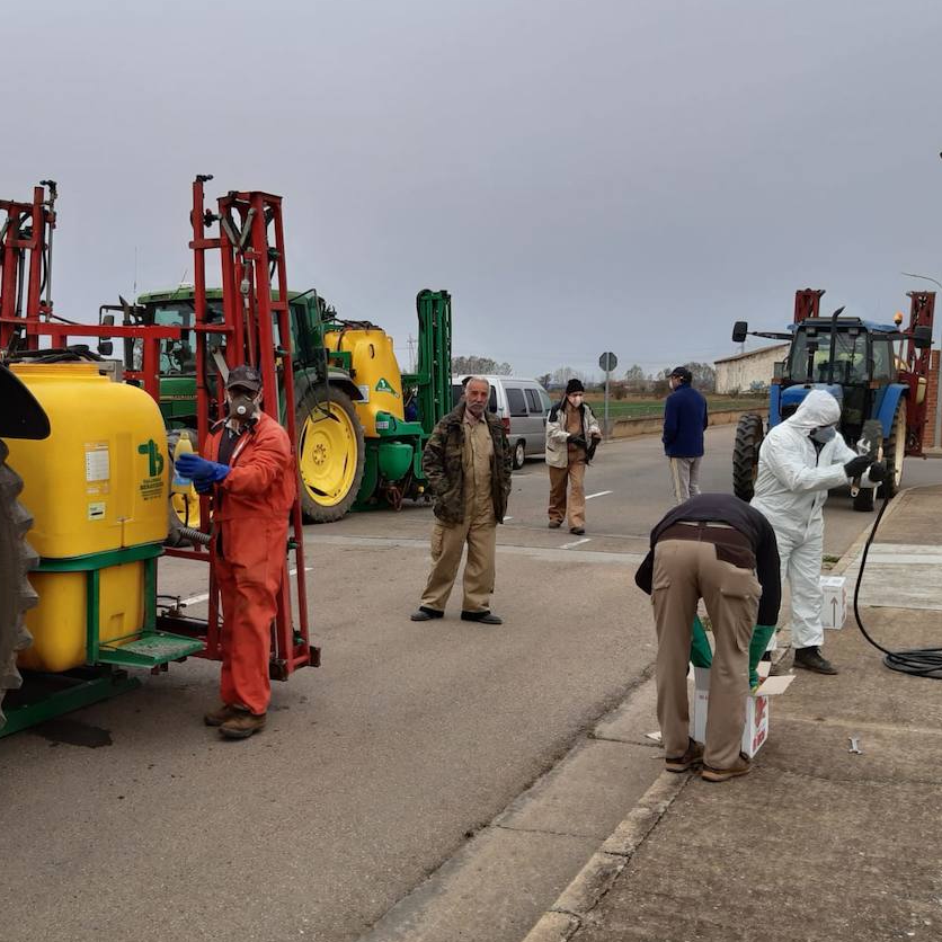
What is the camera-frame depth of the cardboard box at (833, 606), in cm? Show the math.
Edges: (832, 575), (832, 630)
Actual size parallel to the image plane ≈ 33.0 cm
Apparent size = 630 − 575 = 55 px
Focal length ≈ 1180 px
Distance from the camera = focal length × actual size / apparent size = 1180 × 33.0 / 55 = 708.0 cm
